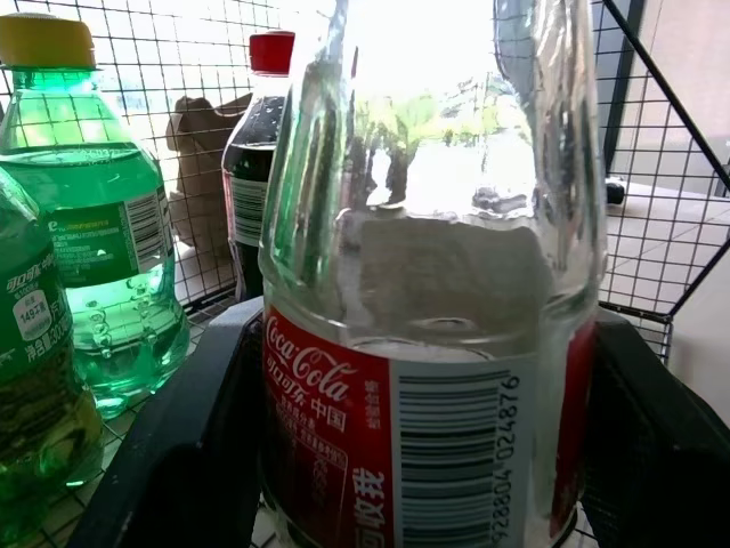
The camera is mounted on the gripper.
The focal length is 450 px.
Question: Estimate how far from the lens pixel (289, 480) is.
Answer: 66 millimeters

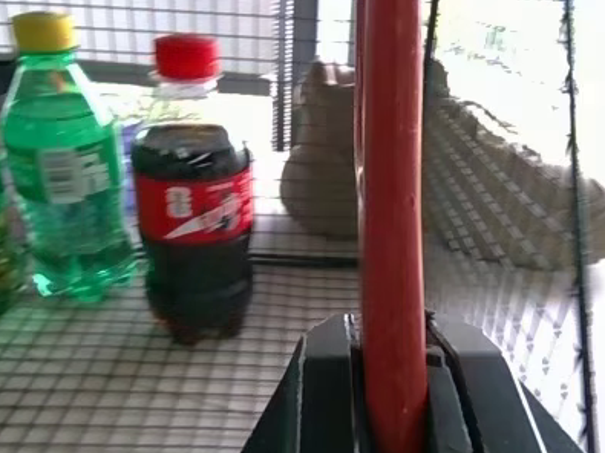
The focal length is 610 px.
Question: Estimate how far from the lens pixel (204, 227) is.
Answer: 292 millimeters

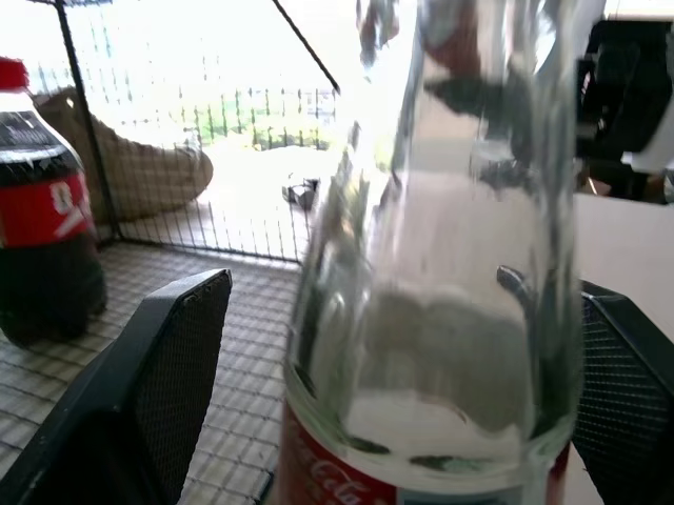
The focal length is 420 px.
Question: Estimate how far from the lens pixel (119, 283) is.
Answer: 310 millimeters

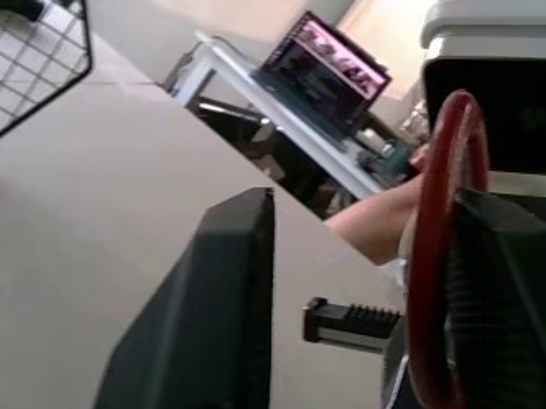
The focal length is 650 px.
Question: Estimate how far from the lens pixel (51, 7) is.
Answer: 660 millimeters

